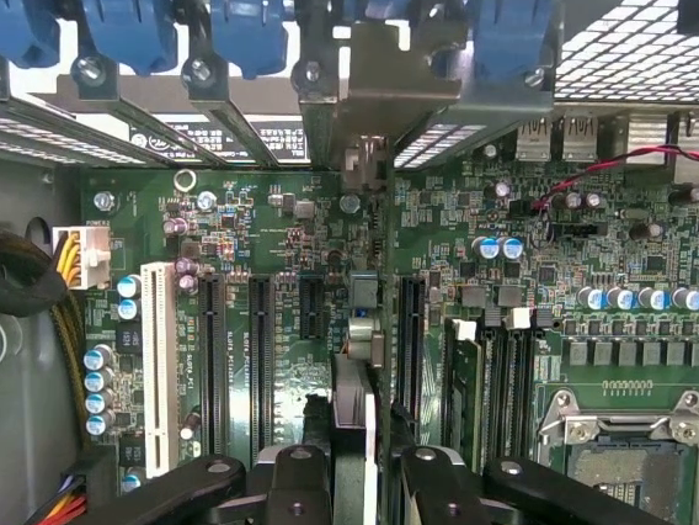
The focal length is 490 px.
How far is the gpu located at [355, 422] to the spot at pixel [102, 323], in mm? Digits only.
124
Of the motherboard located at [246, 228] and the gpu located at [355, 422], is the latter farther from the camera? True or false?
false
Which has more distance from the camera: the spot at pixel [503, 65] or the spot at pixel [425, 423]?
spot at pixel [425, 423]
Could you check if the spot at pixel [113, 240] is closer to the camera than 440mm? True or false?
true
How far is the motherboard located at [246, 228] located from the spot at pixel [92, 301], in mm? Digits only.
70
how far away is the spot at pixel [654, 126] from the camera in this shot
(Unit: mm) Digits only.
174
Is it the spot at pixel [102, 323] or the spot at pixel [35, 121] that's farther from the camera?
spot at pixel [102, 323]
